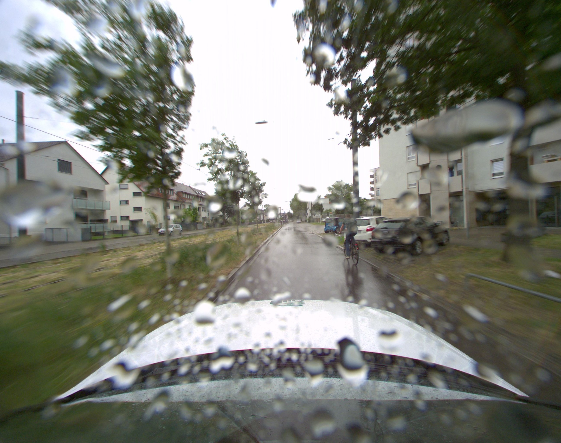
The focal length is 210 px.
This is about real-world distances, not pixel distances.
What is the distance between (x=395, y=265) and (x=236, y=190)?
7492 millimetres

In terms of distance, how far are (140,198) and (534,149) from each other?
47.3 m

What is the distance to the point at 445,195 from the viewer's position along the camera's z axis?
18103 millimetres

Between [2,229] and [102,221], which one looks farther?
[102,221]

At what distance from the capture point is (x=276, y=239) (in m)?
16.1

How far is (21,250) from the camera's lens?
14.3 m

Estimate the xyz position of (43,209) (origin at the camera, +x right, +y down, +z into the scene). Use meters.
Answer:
(-24.56, -1.04, 21.40)

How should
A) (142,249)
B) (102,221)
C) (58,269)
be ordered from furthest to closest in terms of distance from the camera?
(102,221), (142,249), (58,269)

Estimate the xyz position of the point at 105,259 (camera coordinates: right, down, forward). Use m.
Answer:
(-7.93, 1.74, 9.33)

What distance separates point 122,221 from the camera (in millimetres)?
35921

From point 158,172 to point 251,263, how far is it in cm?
412

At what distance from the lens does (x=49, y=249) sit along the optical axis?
1475 centimetres

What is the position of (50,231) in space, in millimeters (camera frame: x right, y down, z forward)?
(-22445, 1083, 20139)

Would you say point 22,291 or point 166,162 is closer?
point 166,162

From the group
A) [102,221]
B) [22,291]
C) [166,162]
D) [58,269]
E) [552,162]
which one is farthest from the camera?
[102,221]

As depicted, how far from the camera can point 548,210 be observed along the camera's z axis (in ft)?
57.0

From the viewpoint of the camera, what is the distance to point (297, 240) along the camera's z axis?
14987mm

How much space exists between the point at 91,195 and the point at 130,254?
81.0ft

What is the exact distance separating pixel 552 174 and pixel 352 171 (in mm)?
12907

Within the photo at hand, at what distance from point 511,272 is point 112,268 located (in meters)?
11.2

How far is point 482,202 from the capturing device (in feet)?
61.4

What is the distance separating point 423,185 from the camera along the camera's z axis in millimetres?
18859

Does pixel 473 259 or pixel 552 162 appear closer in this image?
pixel 473 259
